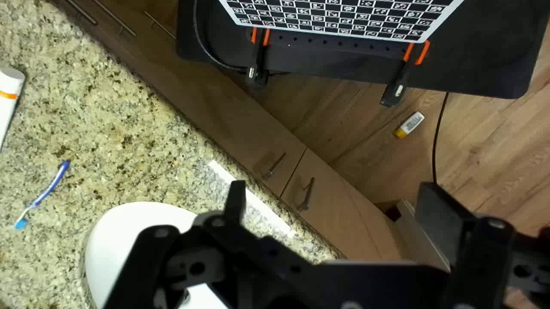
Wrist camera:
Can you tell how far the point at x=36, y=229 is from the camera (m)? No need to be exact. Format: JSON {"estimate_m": 0.59}
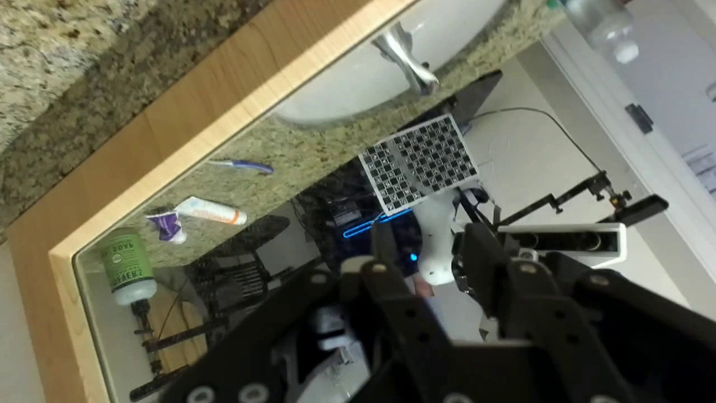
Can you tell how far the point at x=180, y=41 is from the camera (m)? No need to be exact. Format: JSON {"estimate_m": 0.34}
